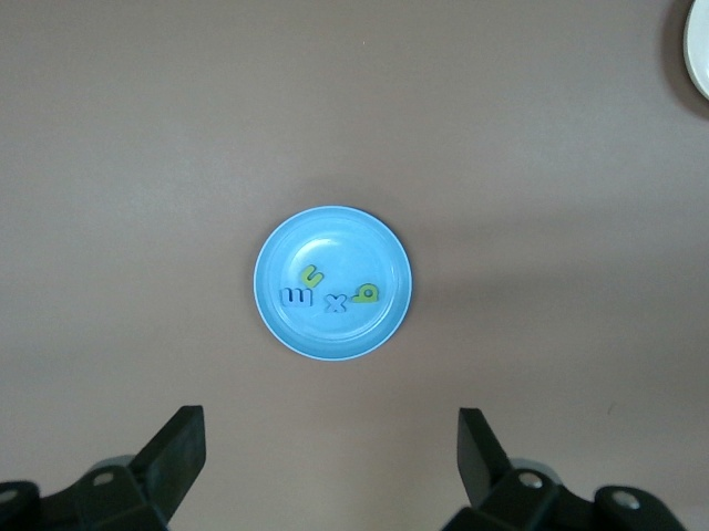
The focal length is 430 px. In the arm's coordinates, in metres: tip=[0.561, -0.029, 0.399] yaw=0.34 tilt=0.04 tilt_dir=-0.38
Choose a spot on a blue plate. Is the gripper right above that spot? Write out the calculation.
Blue plate: at (334, 270)
Spot straight below the gripper: (340, 282)
Gap right in the image: about -0.008 m
Gap up in the image: about 0.016 m
Image right, in the arm's axes = (cos(yaw), sin(yaw)) = (cos(0.34), sin(0.34)) = (0.943, 0.333)
Image up, in the arm's axes = (-sin(yaw), cos(yaw)) = (-0.333, 0.943)
Move = gap right * image right + gap up * image up = -0.008 * (0.943, 0.333) + 0.016 * (-0.333, 0.943) = (-0.013, 0.012) m
Target = tip + move = (0.561, -0.029) + (-0.013, 0.012) = (0.548, -0.017) m
Distance to move = sqrt((-0.013)^2 + 0.012^2) = 0.018 m
Lined up (within 0.02 m)? 0.018 < 0.02, so yes
